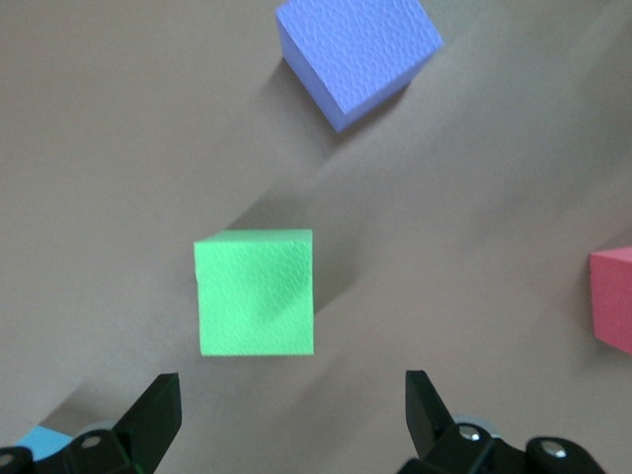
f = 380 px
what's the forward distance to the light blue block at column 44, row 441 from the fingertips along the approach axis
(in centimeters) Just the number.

8.9

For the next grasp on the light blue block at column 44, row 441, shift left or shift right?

left

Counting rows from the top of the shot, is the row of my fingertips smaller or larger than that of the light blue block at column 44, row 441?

smaller

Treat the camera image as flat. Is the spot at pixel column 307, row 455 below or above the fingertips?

below

